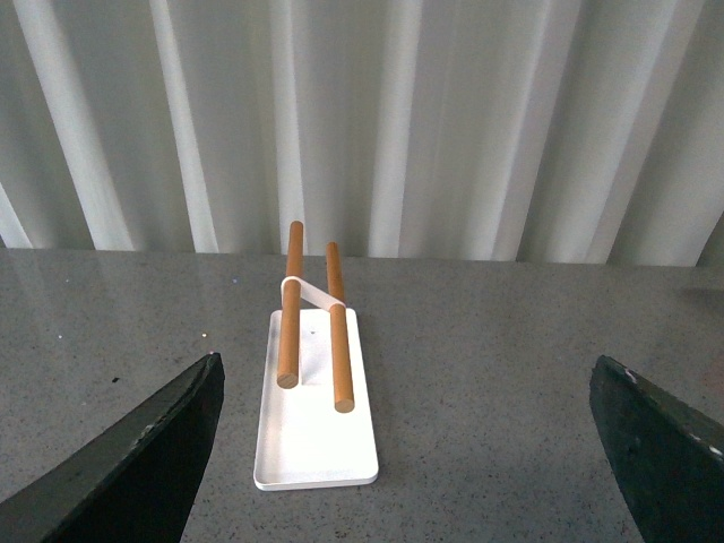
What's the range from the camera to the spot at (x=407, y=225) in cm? 71.2
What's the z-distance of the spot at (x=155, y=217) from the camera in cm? 73.3
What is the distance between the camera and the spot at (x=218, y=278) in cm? 66.8
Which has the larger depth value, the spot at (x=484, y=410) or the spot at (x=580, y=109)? spot at (x=580, y=109)
